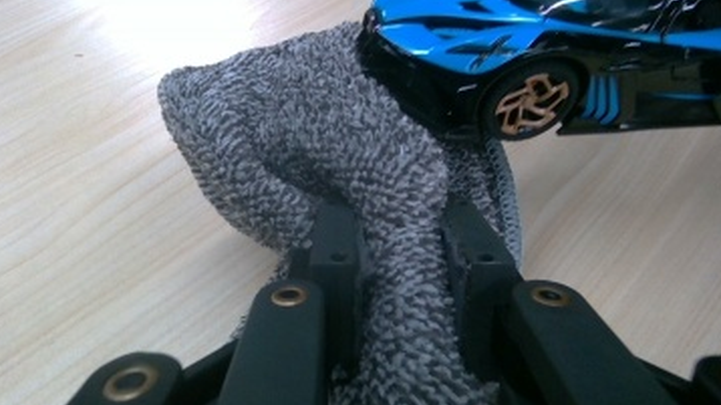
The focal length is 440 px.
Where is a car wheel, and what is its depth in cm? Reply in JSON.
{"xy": [530, 99], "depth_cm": 9.9}
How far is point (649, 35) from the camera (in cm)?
9.7
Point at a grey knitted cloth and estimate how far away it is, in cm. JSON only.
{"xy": [293, 133], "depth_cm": 9.9}
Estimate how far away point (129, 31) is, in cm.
25.7
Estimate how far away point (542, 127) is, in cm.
10.4
